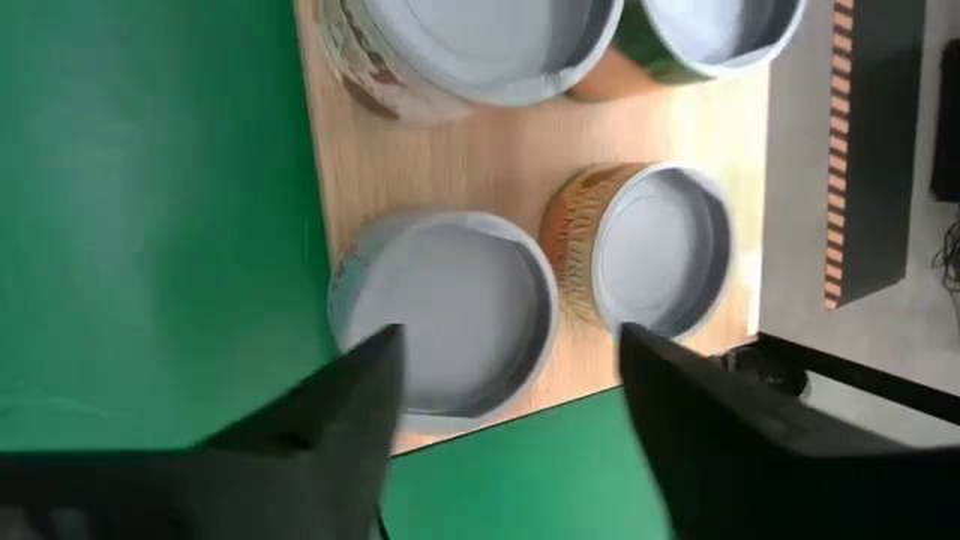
Looking down the gripper's axis, the fingertips are behind the labelled can seen at x=431, y=59 by 14 millimetres.
In the gripper's own frame, the labelled can seen at x=431, y=59's up/down displacement from the approach line is 61 millimetres up.
Aligning the TCP with the labelled can seen at x=431, y=59 requires a shift to the left.
